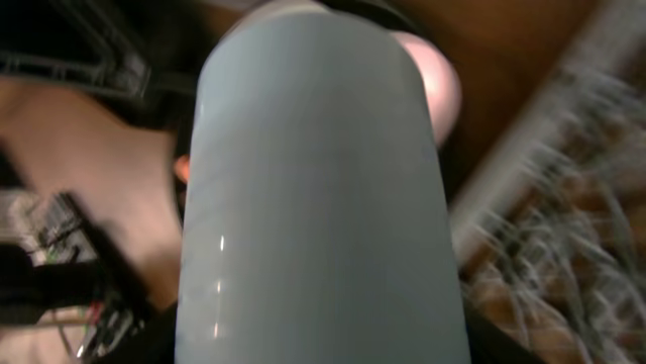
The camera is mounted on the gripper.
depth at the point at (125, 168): 514 mm.
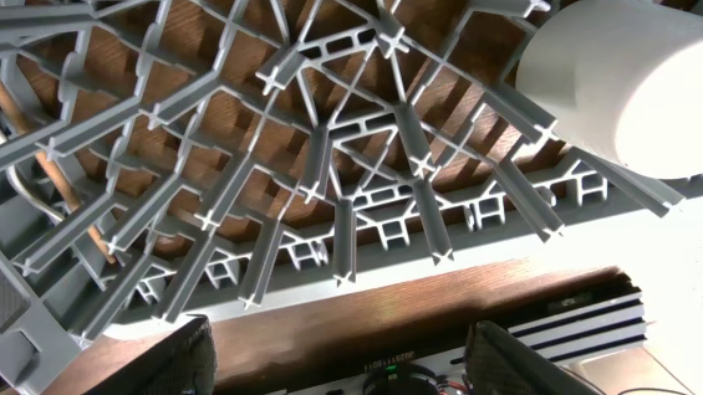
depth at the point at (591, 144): 168 mm.
